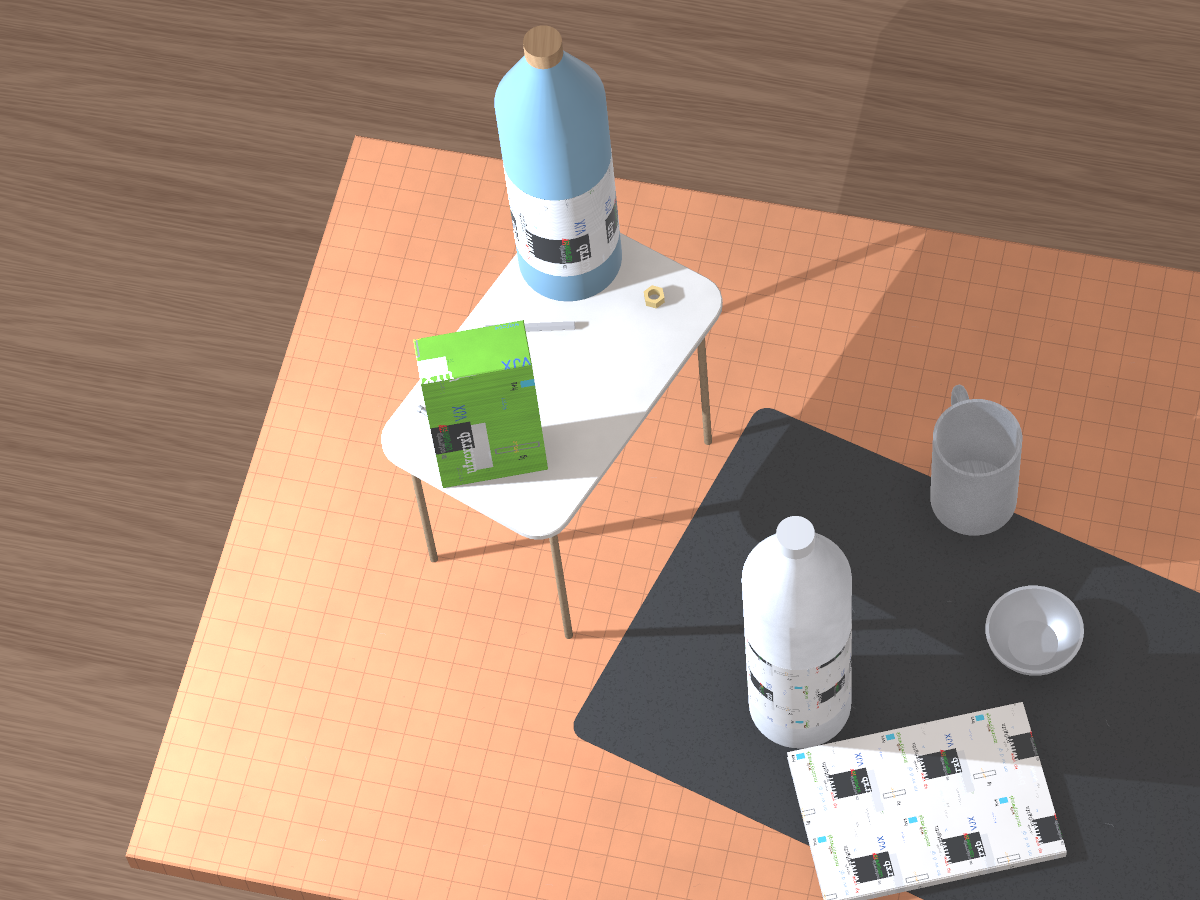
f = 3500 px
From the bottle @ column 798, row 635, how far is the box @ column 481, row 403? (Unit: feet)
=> about 1.0 feet
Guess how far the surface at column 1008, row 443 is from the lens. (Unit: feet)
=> about 10.0 feet
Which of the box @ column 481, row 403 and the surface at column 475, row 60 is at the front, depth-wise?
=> the box @ column 481, row 403
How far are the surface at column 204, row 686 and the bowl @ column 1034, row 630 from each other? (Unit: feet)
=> about 2.4 feet
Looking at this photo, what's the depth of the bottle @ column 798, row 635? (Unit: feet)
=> about 9.2 feet
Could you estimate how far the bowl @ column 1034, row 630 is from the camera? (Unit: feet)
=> about 9.9 feet
